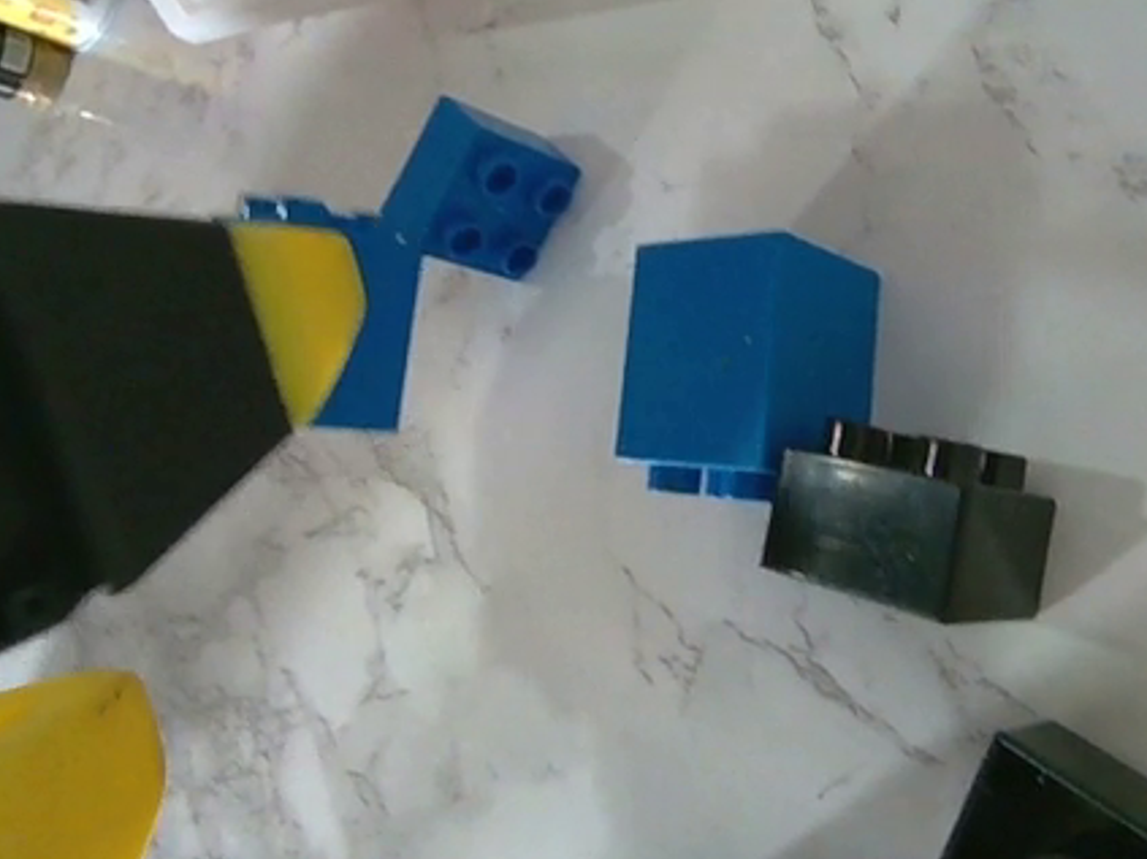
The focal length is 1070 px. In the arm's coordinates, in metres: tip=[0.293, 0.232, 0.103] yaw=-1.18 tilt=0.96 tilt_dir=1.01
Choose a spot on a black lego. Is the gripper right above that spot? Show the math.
Black lego: pixel (909, 521)
Going straight down, the gripper lands at: (1059, 701)
Error right in the picture ≈ -0.006 m
Error up in the picture ≈ 0.024 m
Picture right, in the arm's axes = (cos(yaw), sin(yaw)) = (cos(-1.18), sin(-1.18)) = (0.381, -0.925)
Picture up, in the arm's axes = (-sin(yaw), cos(yaw)) = (0.925, 0.381)
Move = error right · picture right + error up · picture up = -0.006 · (0.381, -0.925) + 0.024 · (0.925, 0.381) = (0.020, 0.015) m
Target = tip + move = (0.293, 0.232) + (0.020, 0.015) = (0.313, 0.247) m
Distance to move = √(0.020² + 0.015²) = 0.025 m
Lined up (within 0.02 m)? 0.025 ≥ 0.02, so no
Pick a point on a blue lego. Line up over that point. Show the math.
Blue lego: pixel (749, 356)
Going straight down, the gripper lands at: (1059, 701)
Error right in the picture ≈ -0.033 m
Error up in the picture ≈ 0.051 m
Picture right, in the arm's axes = (cos(yaw), sin(yaw)) = (cos(-1.18), sin(-1.18)) = (0.381, -0.925)
Picture up, in the arm's axes = (-sin(yaw), cos(yaw)) = (0.925, 0.381)
Move = error right · picture right + error up · picture up = -0.033 · (0.381, -0.925) + 0.051 · (0.925, 0.381) = (0.035, 0.050) m
Target = tip + move = (0.293, 0.232) + (0.035, 0.050) = (0.328, 0.282) m
Distance to move = √(0.035² + 0.050²) = 0.061 m
Lined up before moving (within 0.02 m)? 0.061 ≥ 0.02, so no
